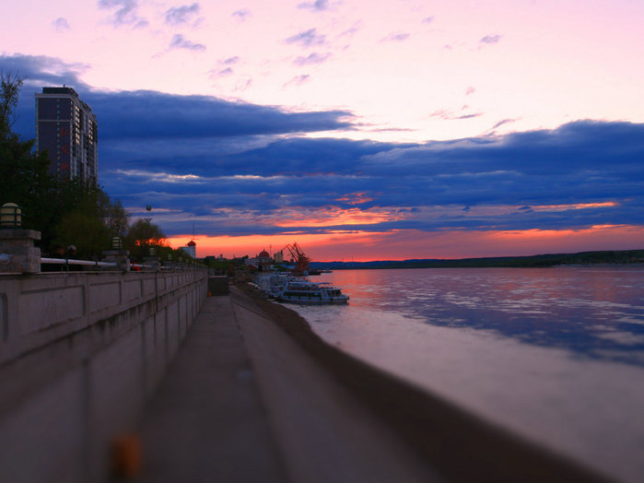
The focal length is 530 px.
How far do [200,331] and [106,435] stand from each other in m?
22.9

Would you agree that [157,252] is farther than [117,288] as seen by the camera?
Yes

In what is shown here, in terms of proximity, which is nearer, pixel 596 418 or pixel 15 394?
pixel 15 394

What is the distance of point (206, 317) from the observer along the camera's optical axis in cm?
3858

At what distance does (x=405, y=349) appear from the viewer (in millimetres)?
35300

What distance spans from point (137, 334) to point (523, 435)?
50.2ft

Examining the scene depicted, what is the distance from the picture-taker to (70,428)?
159 inches

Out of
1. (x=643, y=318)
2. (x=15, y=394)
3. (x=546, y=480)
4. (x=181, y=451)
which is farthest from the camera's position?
(x=643, y=318)

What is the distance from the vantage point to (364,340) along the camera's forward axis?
3961cm

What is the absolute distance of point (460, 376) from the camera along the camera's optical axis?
1070 inches

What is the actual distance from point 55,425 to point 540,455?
1504 cm

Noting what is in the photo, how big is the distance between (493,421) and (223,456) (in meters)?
14.5

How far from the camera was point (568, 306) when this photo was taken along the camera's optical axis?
215 ft

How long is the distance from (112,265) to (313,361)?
1206cm

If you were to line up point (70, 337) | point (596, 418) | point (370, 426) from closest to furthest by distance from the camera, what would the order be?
point (70, 337) → point (370, 426) → point (596, 418)

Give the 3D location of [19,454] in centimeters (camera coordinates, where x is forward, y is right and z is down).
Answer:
(343, -191, 135)

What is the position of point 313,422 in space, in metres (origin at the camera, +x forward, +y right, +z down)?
(14.53, -0.22, 4.92)

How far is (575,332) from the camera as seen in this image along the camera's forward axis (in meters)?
43.7

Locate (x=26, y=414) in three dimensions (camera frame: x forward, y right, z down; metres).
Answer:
(3.45, -1.88, 1.10)

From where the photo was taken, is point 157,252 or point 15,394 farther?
point 157,252

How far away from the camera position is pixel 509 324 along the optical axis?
158 feet

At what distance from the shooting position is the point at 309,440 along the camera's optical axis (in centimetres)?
1175

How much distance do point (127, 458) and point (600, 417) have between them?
784 inches
